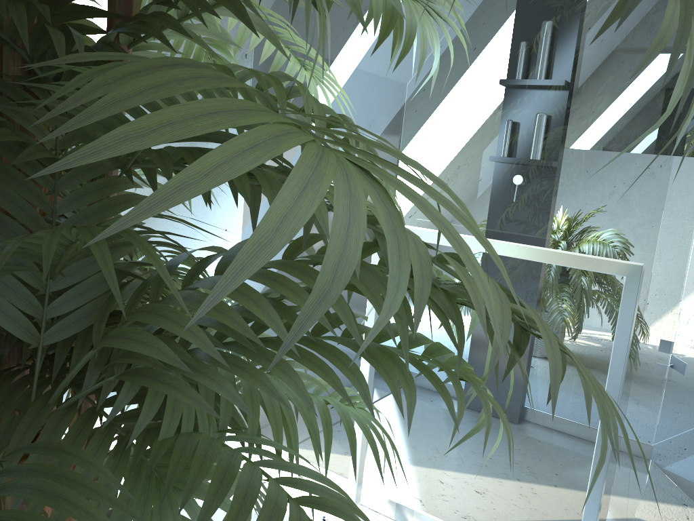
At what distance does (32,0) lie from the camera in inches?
15.6

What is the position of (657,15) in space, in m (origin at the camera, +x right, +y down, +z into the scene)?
(0.65, -0.51, 1.26)

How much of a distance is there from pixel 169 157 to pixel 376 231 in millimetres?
156

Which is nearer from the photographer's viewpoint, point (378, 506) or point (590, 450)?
point (590, 450)

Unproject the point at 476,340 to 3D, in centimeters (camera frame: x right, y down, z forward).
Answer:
(33, 21, 155)

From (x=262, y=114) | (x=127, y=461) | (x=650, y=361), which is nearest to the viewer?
(x=262, y=114)

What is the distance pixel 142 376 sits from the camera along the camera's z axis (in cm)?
42

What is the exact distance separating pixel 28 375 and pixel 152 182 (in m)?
0.19

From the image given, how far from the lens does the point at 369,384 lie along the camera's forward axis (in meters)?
1.60

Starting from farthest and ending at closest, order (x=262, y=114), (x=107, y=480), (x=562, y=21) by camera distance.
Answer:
1. (x=562, y=21)
2. (x=107, y=480)
3. (x=262, y=114)

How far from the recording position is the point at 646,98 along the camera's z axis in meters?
1.29

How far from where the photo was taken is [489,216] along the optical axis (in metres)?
1.50

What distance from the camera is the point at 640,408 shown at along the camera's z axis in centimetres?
228

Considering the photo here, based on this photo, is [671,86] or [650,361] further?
[650,361]

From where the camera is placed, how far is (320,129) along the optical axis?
0.23 metres

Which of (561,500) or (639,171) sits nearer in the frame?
(639,171)

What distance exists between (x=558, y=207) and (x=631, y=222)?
16 centimetres

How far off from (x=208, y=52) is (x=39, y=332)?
48cm

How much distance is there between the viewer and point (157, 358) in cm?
38

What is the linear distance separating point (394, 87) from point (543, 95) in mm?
401

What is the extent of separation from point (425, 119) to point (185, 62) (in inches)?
55.4

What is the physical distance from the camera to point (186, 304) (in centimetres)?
40

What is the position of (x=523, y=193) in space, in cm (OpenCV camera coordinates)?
(43, -16, 145)
